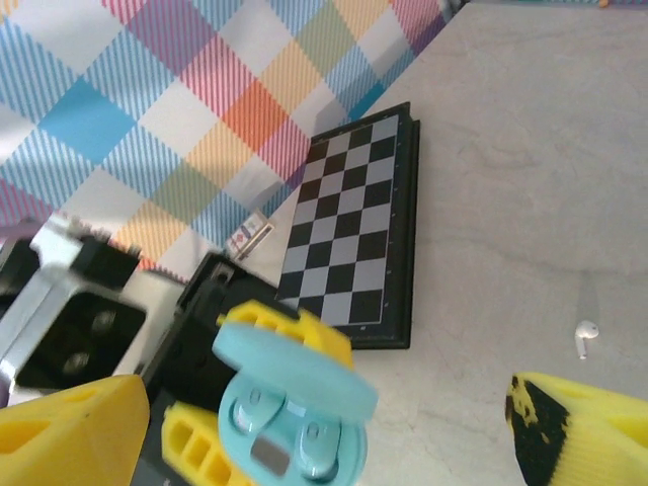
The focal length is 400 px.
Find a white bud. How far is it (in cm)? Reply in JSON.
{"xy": [584, 335], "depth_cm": 35.0}
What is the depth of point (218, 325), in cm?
17.8
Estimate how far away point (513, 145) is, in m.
0.496
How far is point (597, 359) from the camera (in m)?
0.341
